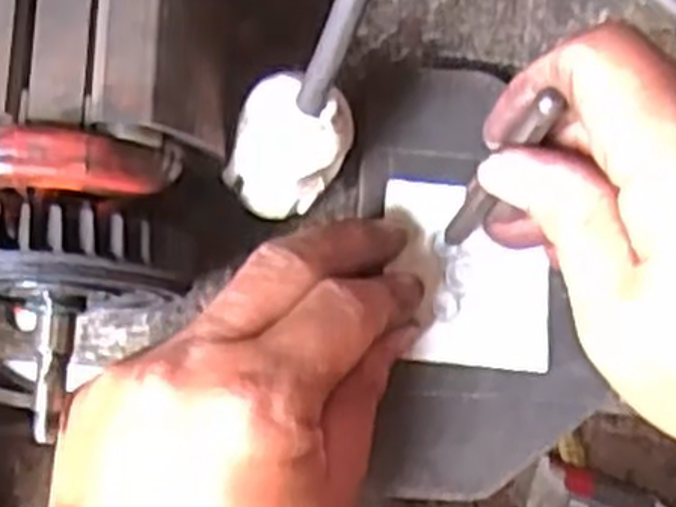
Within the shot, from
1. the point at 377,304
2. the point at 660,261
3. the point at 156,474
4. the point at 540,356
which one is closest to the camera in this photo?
the point at 660,261

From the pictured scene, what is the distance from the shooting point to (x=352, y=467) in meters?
0.307

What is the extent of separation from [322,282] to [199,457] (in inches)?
2.46

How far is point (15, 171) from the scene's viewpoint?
10.97 inches

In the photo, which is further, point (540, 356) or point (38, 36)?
point (540, 356)

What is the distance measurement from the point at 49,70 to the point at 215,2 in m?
0.105

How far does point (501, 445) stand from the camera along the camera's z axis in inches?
13.41

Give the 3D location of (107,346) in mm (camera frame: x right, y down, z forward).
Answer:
(-78, 31, 352)

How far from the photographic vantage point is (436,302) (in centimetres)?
34.8

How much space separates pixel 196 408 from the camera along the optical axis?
277 millimetres

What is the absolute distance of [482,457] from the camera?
340 mm

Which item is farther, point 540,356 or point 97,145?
point 540,356

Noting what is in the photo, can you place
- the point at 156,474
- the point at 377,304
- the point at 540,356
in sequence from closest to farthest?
the point at 156,474, the point at 377,304, the point at 540,356

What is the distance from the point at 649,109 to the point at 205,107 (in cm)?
12.5

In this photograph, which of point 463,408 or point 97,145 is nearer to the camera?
point 97,145

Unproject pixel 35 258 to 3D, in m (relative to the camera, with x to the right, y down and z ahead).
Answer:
(-0.081, 0.001, 0.278)

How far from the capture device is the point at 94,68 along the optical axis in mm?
289

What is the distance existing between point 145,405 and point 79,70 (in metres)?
0.094

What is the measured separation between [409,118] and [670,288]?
13.3cm

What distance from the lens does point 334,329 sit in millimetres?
290

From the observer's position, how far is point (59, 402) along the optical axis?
0.310 m

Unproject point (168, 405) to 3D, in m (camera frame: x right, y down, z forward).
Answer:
(-0.045, 0.040, 0.279)

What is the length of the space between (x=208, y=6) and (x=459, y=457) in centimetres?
18.1
